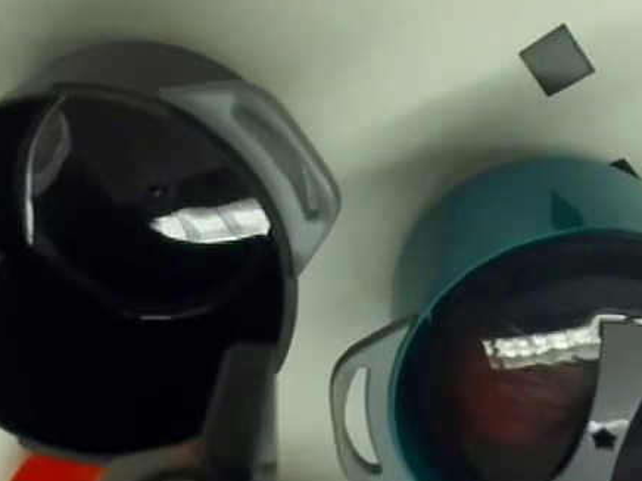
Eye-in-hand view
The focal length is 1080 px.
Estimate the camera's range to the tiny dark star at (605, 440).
About 30.9 cm from the camera.
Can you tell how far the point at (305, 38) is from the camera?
I'd say 35.9 cm.
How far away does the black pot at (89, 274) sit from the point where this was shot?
The camera is 38.7 cm from the black pot at (89, 274).
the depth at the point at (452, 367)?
I'd estimate 32.3 cm.
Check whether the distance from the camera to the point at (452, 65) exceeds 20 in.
No.
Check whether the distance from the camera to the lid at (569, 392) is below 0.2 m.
No.
